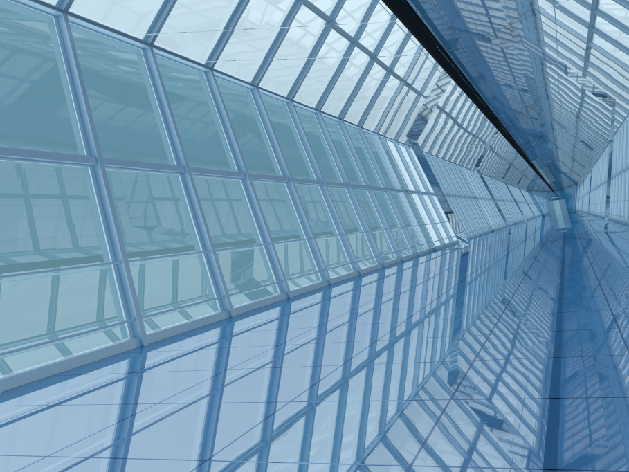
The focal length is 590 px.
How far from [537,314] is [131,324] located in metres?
4.48

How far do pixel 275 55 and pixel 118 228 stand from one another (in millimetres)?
4200

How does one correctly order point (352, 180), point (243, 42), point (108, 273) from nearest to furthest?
point (243, 42) < point (352, 180) < point (108, 273)

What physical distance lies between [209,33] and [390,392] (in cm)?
639

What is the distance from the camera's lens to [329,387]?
442cm

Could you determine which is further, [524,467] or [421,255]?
[421,255]

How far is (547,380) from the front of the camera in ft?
12.9

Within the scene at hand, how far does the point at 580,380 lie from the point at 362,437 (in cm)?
141

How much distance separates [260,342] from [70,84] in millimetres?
4295

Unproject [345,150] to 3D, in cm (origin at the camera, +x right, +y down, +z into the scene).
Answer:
(192, -507, 3629)

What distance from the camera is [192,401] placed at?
14.8ft

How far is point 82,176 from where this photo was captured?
154 feet

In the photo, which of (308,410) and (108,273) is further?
(108,273)

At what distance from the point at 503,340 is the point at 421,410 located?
1.83 meters

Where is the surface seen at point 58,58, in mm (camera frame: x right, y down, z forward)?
(-22292, -14749, 48604)

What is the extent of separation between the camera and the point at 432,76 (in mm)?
10975

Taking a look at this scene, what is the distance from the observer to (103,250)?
4574 cm

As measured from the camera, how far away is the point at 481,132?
2001cm

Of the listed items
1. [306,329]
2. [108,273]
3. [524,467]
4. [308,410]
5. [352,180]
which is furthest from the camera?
[108,273]

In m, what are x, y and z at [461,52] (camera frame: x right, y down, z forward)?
(2.47, -2.95, 9.44)

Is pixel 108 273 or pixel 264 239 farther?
pixel 108 273

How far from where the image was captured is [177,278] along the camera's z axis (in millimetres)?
41384

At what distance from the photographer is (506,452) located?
9.60 feet
